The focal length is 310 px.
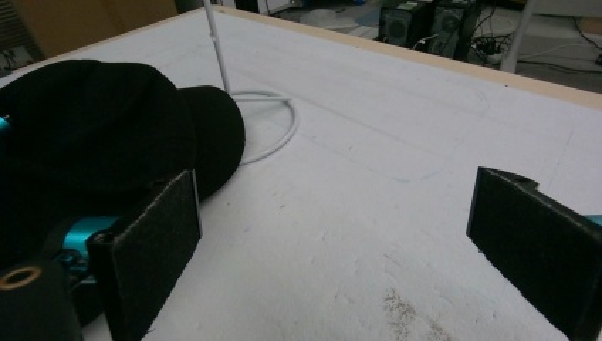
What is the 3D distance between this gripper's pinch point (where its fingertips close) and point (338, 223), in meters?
0.115

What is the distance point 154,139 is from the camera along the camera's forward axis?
0.213 meters

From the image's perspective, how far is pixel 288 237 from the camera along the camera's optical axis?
0.710ft

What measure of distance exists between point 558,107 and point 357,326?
11.52 inches

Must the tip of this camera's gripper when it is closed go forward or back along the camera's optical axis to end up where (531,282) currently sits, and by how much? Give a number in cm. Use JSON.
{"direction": "back", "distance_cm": 3.6}

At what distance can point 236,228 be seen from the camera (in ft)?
0.744

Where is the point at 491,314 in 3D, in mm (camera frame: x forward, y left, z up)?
(168, -105, -79)

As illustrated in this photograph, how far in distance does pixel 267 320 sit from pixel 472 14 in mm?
1676

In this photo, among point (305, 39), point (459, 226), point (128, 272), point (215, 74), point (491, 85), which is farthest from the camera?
point (305, 39)

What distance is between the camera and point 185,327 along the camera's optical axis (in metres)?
0.178

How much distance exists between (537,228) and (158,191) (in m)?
0.093

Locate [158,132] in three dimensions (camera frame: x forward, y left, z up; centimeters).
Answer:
(21.5, 10.0, 2.6)

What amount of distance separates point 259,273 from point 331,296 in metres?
0.048

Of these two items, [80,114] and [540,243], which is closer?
[540,243]

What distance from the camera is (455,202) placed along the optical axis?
225mm

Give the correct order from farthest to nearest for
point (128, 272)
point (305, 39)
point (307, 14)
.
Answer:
point (307, 14) > point (305, 39) > point (128, 272)

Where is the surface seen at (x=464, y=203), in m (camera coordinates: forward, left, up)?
(0.223, -0.119, -0.025)

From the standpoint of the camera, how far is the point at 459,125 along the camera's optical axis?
11.43 inches

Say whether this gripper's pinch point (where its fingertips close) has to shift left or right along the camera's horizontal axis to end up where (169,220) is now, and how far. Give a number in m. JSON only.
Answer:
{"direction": "left", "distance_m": 0.042}

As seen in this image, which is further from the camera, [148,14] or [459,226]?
[148,14]

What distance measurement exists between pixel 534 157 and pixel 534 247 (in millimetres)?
224

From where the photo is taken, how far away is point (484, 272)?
18.5 centimetres

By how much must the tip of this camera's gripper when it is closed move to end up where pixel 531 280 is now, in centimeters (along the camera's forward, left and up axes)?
(-3.6, -4.9, -2.1)

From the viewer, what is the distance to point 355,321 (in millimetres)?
172

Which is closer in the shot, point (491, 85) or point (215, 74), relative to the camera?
point (491, 85)

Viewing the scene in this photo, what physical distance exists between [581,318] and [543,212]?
0.074 feet

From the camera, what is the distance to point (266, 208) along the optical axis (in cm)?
23.8
